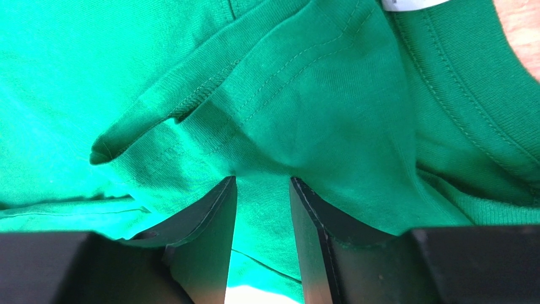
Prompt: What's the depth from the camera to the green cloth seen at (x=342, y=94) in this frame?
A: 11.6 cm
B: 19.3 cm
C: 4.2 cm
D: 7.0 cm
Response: A

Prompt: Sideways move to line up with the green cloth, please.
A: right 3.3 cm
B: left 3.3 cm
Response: A

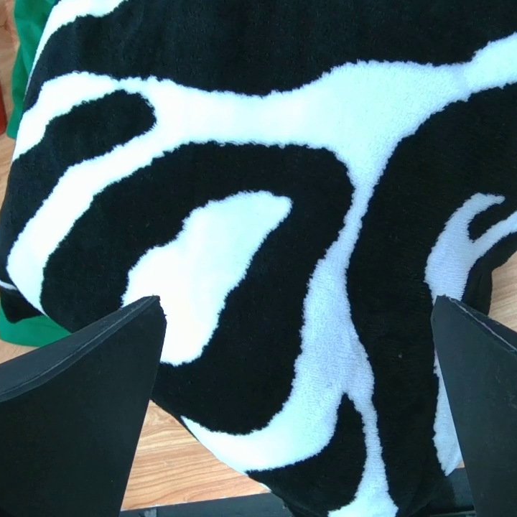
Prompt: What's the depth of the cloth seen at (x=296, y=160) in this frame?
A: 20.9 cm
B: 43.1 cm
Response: A

